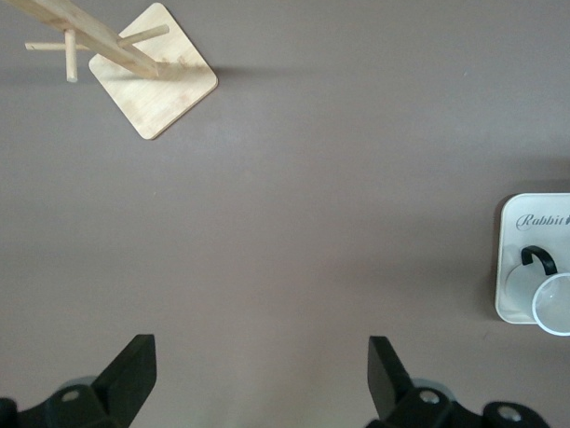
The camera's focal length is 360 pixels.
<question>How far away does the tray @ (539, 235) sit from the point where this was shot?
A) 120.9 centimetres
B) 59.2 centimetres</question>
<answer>B) 59.2 centimetres</answer>
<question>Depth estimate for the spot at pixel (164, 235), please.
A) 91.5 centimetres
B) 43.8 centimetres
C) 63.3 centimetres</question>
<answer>C) 63.3 centimetres</answer>
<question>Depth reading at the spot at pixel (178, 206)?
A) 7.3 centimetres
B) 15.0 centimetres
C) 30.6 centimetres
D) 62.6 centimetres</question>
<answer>D) 62.6 centimetres</answer>
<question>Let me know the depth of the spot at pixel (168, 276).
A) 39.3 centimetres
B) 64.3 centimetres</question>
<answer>B) 64.3 centimetres</answer>
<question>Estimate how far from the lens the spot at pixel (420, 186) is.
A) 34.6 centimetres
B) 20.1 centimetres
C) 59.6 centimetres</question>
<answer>C) 59.6 centimetres</answer>
